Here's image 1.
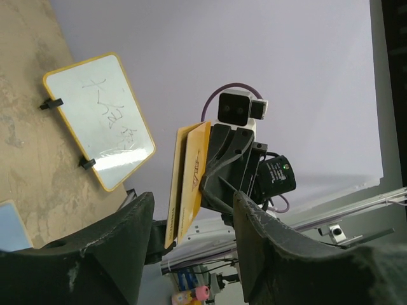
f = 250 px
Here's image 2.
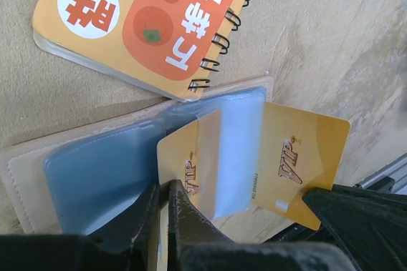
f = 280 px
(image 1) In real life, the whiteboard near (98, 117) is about 29 cm long.
